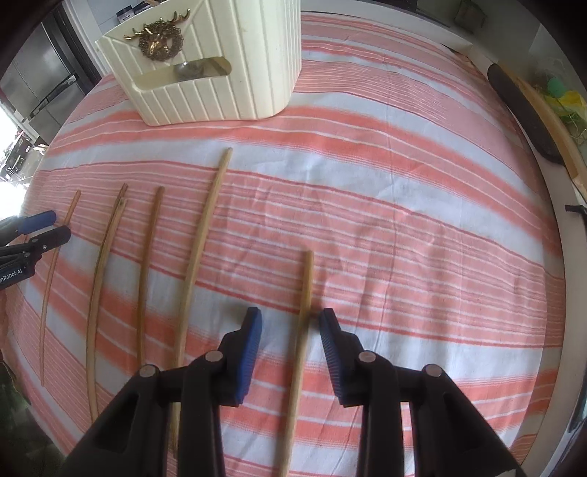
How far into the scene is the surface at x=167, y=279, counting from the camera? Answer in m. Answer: 0.131 m
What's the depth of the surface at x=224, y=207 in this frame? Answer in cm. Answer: 14.2 cm
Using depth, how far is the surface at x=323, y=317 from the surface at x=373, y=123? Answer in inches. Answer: 6.2 in
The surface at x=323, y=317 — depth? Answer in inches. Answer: 4.4 in
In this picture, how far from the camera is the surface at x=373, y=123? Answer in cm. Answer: 15.6 cm
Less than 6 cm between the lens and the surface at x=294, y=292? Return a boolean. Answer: False
